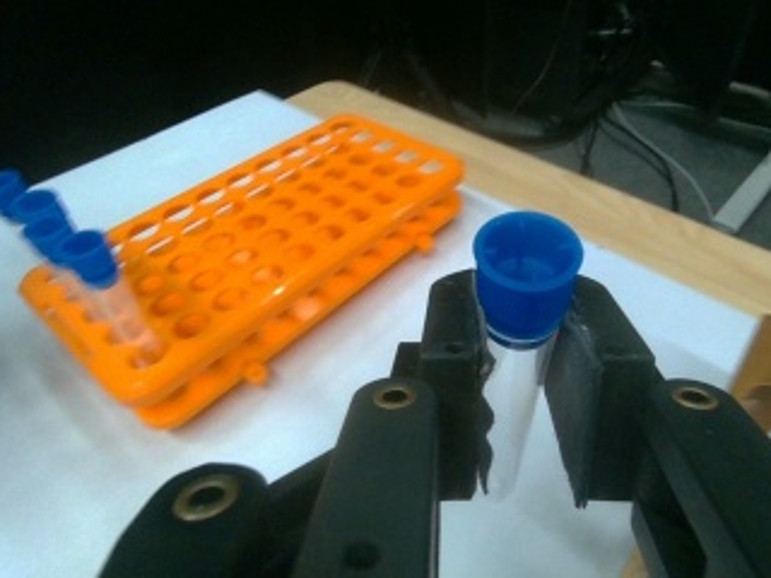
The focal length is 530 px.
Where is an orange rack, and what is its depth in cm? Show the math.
Position in the image: (251, 254)
Endpoints: (79, 360), (461, 164)
Size in pixels = √((461 - 79)² + (360 - 164)²) = 429 px
Real size ≈ 23.9 cm
Depth = focal length × real size / size in pixels = 530 × 23.9 / 429 = 29.5 cm
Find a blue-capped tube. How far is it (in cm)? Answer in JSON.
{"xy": [87, 256], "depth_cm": 19.0}
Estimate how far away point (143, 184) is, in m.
0.427
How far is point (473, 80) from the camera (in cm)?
147.6
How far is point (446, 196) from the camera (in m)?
0.368
